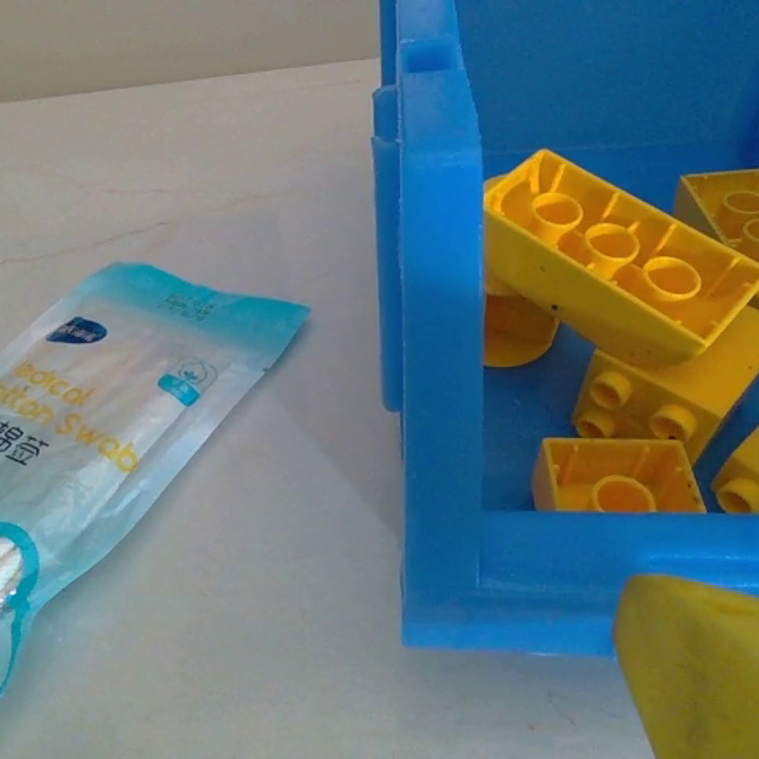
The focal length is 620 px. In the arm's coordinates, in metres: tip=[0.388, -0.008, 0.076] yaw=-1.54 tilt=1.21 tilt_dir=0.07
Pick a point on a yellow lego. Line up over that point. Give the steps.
Yellow lego: at (645, 285)
Where the gripper would land: (327, 725)
Gap right in the image ≈ 0.080 m
Gap up in the image ≈ 0.077 m
Image right, in the arm's axes = (cos(yaw), sin(yaw)) = (cos(-1.54), sin(-1.54)) = (0.031, -1.000)
Image up, in the arm's axes = (-sin(yaw), cos(yaw)) = (1.000, 0.031)
Move = gap right × image right + gap up × image up = 0.080 × (0.031, -1.000) + 0.077 × (1.000, 0.031) = (0.079, -0.078) m
New position = tip + move = (0.388, -0.008) + (0.079, -0.078) = (0.467, -0.086) m
Length of the move = √(0.079² + (-0.078)²) = 0.111 m
Lined up before the move (within 0.02 m)? 0.111 ≥ 0.02, so no
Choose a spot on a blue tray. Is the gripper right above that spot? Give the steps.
Blue tray: at (649, 90)
Where the gripper would land: (327, 725)
Gap right in the image ≈ 0.134 m
Gap up in the image ≈ 0.205 m
Image right, in the arm's axes = (cos(yaw), sin(yaw)) = (cos(-1.54), sin(-1.54)) = (0.031, -1.000)
Image up, in the arm's axes = (-sin(yaw), cos(yaw)) = (1.000, 0.031)
Move = gap right × image right + gap up × image up = 0.134 × (0.031, -1.000) + 0.205 × (1.000, 0.031) = (0.209, -0.128) m
New position = tip + move = (0.388, -0.008) + (0.209, -0.128) = (0.597, -0.136) m
Length of the move = √(0.209² + (-0.128)²) = 0.245 m
Lined up (within 0.02 m)? 0.245 ≥ 0.02, so no
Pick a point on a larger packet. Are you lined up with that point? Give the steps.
Larger packet: at (27, 475)
Where the gripper would land: (327, 725)
Gap right in the image ≈ -0.082 m
Gap up in the image ≈ 0.063 m
Image right, in the arm's axes = (cos(yaw), sin(yaw)) = (cos(-1.54), sin(-1.54)) = (0.031, -1.000)
Image up, in the arm's axes = (-sin(yaw), cos(yaw)) = (1.000, 0.031)
Move = gap right × image right + gap up × image up = -0.082 × (0.031, -1.000) + 0.063 × (1.000, 0.031) = (0.060, 0.084) m
New position = tip + move = (0.388, -0.008) + (0.060, 0.084) = (0.448, 0.076) m
Length of the move = √(0.060² + 0.084²) = 0.103 m
Lined up (within 0.02 m)? 0.103 ≥ 0.02, so no
